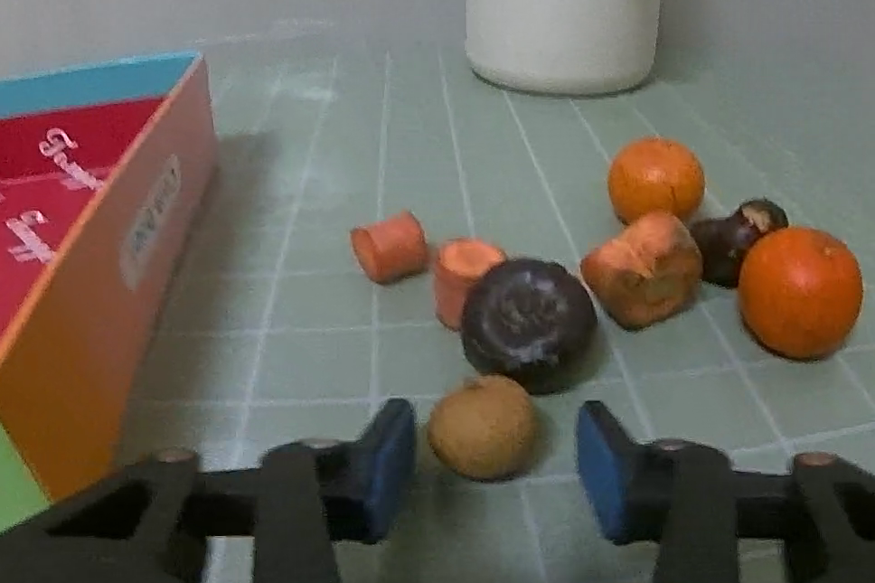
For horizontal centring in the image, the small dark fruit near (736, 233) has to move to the left.
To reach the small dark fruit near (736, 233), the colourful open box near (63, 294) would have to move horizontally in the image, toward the right.
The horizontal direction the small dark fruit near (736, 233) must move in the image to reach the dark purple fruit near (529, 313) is left.
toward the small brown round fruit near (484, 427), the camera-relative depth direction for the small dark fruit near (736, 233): closer
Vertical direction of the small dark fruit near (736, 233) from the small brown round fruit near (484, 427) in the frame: up
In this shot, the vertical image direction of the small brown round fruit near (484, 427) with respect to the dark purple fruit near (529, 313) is down.
